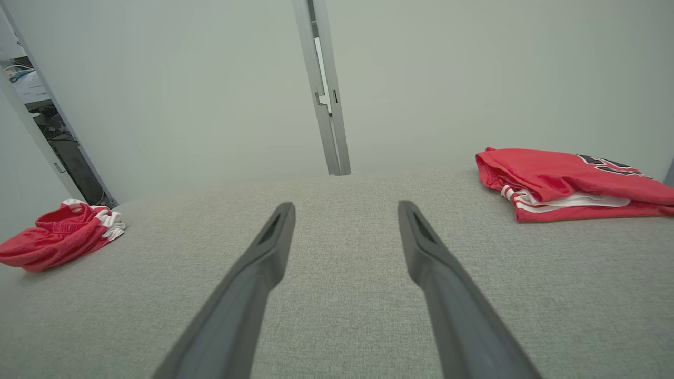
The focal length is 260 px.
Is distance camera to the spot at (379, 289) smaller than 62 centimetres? Yes
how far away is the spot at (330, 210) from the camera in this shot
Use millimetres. 398 millimetres
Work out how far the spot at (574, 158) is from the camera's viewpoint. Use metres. 0.387 metres
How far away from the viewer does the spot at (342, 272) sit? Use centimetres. 28.3 centimetres
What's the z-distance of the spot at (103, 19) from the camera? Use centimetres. 76.4 centimetres
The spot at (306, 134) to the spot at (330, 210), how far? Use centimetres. 48.8 centimetres
